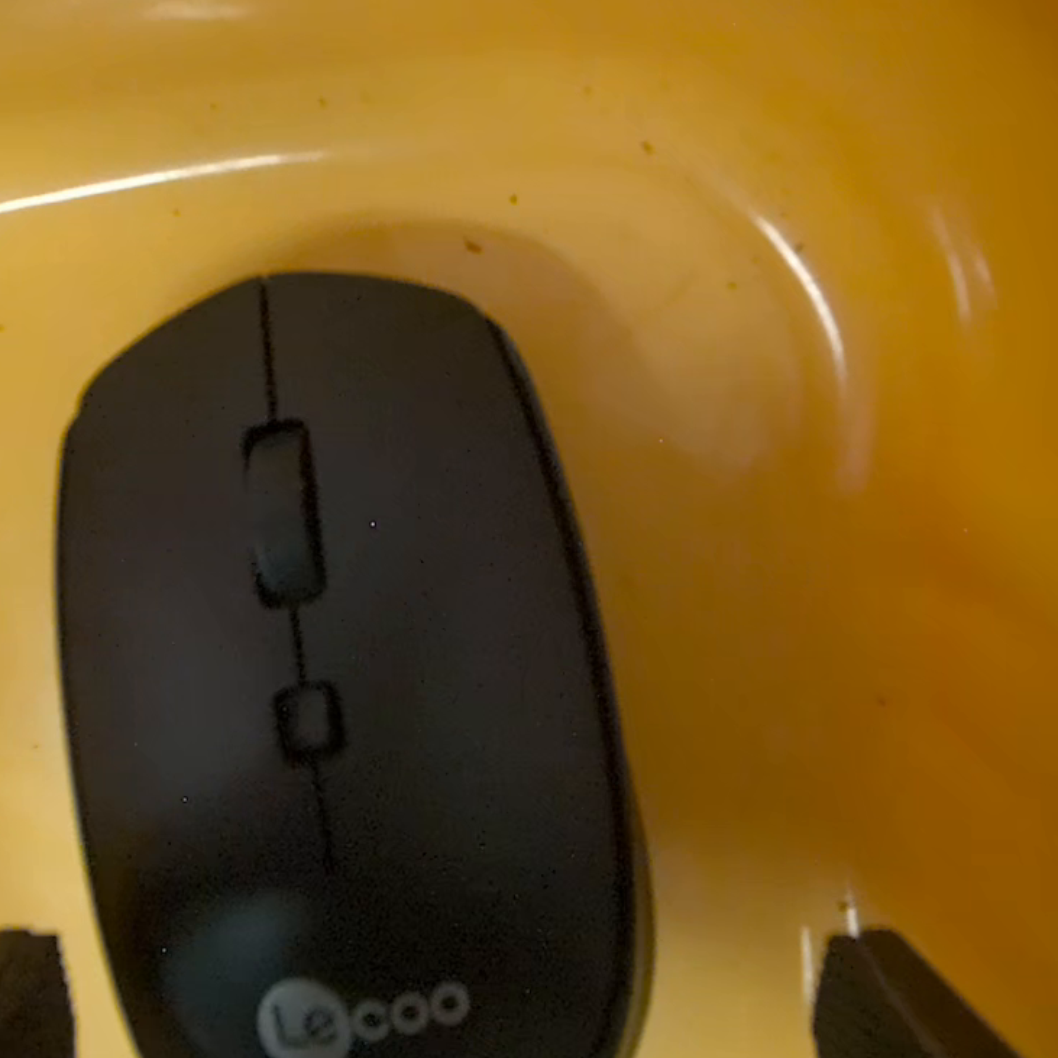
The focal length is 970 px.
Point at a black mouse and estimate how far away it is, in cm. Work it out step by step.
Position in the image: (339, 693)
Endpoints: (76, 791), (611, 692)
Apparent span = sqrt((611 - 76)^2 + (791 - 692)^2) = 544 px
Actual span ≈ 5.4 cm
Depth = focal length * actual span / apparent span = 970 * 5.4 / 544 = 9.6 cm
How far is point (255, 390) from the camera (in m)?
0.096
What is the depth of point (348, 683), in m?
0.091
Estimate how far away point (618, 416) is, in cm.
12.0
